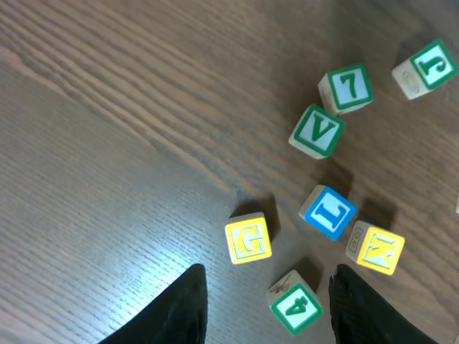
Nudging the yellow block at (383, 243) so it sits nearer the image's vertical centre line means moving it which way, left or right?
left
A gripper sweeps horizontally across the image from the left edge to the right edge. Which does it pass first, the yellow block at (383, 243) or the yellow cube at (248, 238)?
the yellow cube
